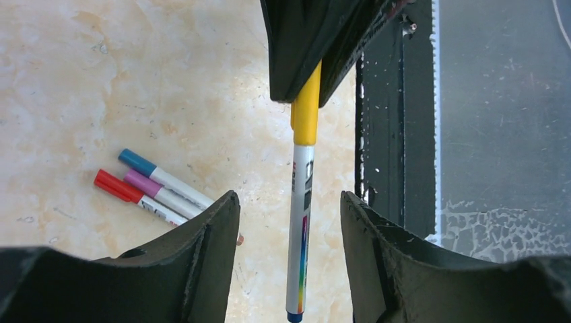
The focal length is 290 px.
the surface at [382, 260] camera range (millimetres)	79
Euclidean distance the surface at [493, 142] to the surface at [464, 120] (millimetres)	69
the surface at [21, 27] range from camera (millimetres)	233
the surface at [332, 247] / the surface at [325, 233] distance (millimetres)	19
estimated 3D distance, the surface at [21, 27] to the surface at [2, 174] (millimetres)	119
